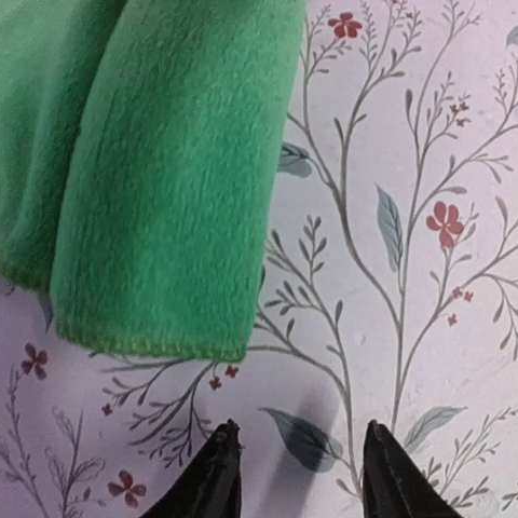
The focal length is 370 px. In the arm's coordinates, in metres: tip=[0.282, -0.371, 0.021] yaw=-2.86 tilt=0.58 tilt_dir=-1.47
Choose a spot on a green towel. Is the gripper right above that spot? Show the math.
Green towel: pixel (121, 123)
Going straight down, the gripper lands at: (296, 421)
Gap right in the image ≈ -0.042 m
Gap up in the image ≈ 0.076 m
Image right, in the arm's axes = (cos(yaw), sin(yaw)) = (cos(-2.86), sin(-2.86)) = (-0.961, -0.278)
Image up, in the arm's axes = (-sin(yaw), cos(yaw)) = (0.278, -0.961)
Move = gap right × image right + gap up × image up = -0.042 × (-0.961, -0.278) + 0.076 × (0.278, -0.961) = (0.061, -0.061) m
Target = tip + move = (0.282, -0.371) + (0.061, -0.061) = (0.343, -0.432) m
Distance to move = √(0.061² + (-0.061)²) = 0.086 m
Lined up (within 0.02 m)? 0.086 ≥ 0.02, so no
